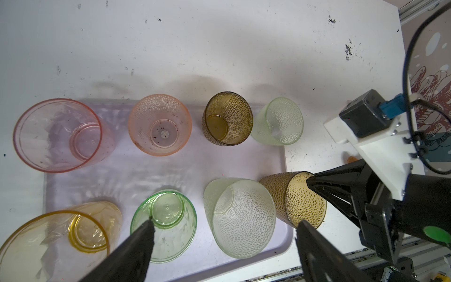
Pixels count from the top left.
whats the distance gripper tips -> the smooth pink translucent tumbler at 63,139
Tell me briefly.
The smooth pink translucent tumbler at 63,139 is located 25.7 cm from the end effector's fingertips.

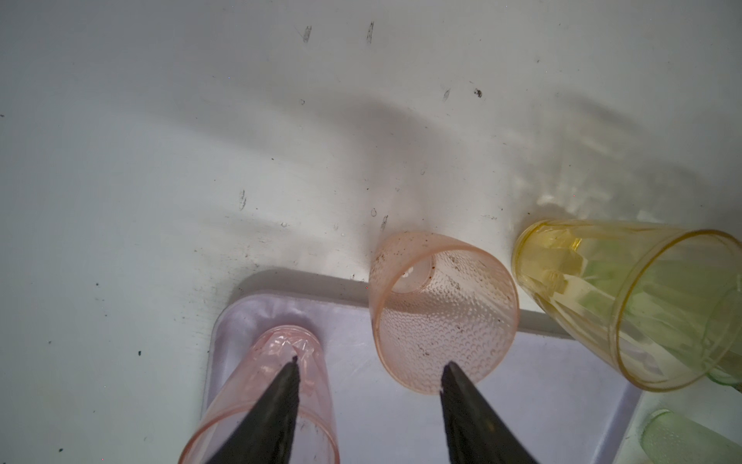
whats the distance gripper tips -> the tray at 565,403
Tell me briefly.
The tray at 565,403 is located 26.3 cm from the end effector's fingertips.

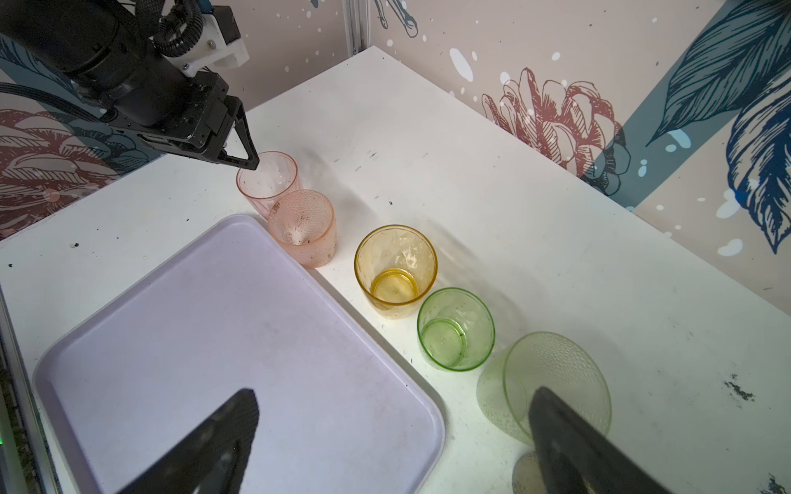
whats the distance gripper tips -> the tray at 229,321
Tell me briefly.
The tray at 229,321 is located 31.2 cm from the end effector's fingertips.

